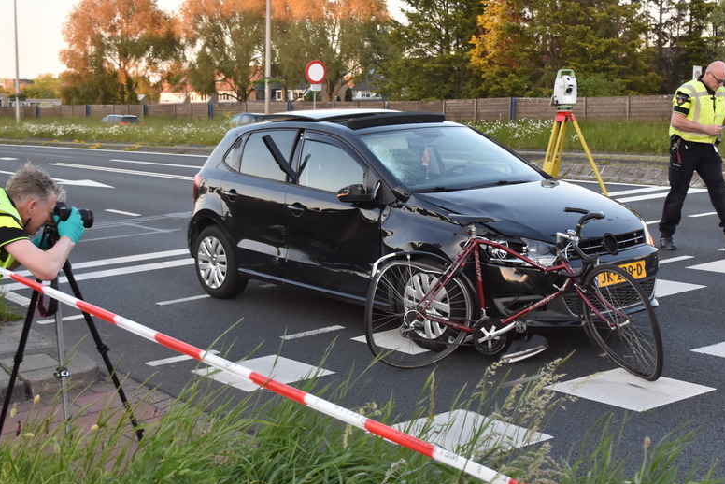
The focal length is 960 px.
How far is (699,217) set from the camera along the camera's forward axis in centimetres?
1301

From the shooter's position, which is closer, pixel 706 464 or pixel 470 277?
pixel 706 464

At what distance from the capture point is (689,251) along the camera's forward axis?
34.2 feet

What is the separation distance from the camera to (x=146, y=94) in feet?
243

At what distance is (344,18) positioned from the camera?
58.8 m

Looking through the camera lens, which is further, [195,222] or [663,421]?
[195,222]

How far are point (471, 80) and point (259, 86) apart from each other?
2228 centimetres

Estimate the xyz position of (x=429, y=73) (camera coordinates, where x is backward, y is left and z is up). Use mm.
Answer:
(-53755, -3705, 9404)

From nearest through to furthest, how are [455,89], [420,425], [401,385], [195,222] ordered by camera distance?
[420,425], [401,385], [195,222], [455,89]

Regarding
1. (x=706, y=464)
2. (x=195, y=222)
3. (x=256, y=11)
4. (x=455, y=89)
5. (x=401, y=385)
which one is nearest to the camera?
(x=706, y=464)

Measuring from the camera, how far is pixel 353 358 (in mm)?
6442

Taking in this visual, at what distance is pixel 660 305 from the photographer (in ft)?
26.0

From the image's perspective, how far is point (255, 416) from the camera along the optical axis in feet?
11.9

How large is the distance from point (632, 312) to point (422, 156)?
217 centimetres

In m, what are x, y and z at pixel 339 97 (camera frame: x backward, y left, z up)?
(-68.43, 1.64, 10.31)

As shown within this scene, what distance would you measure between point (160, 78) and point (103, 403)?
236 feet

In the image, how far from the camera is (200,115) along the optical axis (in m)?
54.8

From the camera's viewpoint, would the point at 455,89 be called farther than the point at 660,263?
Yes

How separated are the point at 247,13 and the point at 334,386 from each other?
6182cm

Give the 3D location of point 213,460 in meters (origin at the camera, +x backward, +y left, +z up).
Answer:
(-3.10, 0.48, -0.71)

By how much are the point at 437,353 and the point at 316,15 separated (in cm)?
5442

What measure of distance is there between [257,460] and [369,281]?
379 centimetres

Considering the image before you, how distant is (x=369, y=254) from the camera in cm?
691
